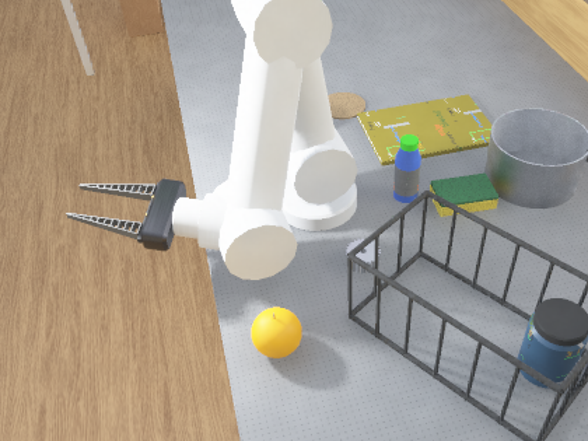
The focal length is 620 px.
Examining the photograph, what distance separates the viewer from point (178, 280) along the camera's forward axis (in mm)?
1972

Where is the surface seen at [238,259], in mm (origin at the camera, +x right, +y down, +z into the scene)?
(-78, 56, 887)

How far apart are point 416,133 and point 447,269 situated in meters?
0.362

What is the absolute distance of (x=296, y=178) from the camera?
0.971 metres

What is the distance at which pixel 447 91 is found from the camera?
1342 mm

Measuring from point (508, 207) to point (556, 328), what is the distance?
363mm

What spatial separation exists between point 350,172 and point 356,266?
15.1 centimetres

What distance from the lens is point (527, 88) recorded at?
4.369ft

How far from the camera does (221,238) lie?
0.887 m

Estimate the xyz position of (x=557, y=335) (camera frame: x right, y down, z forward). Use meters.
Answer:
(0.321, 0.140, 0.730)

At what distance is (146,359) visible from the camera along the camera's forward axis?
1762 millimetres

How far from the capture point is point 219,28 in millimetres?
1615

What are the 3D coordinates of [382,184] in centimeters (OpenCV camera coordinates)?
(16.3, -6.6, 113.1)

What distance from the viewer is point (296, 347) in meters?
0.851

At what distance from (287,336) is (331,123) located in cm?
34.1

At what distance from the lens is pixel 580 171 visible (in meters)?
1.025
